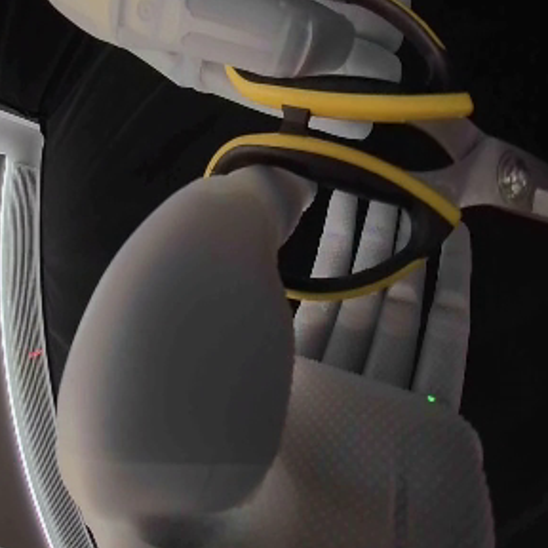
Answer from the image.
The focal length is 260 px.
Can you tell how far the surface at [42, 274] is from the camera (cm)? Format: JSON

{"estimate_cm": 91.4}

So how far away from us is the surface at [75, 314] in this picture (cm)? Format: JSON

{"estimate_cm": 75.8}

Quick sanity check: the surface at [187, 113] more than 100 cm out from the camera? Format: JSON

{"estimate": false}

How far is the surface at [42, 274] to the surface at [75, 314] (cm)? Format: JSON

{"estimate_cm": 41.1}

distance camera the surface at [166, 99]
In cm, please. Format: JSON

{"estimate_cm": 54.5}

Tell me if the surface at [177, 164] is farther away than the surface at [33, 267]. Format: JSON

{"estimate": false}

Estimate depth: the surface at [92, 61]. In cm, please. Format: JSON

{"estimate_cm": 75.8}

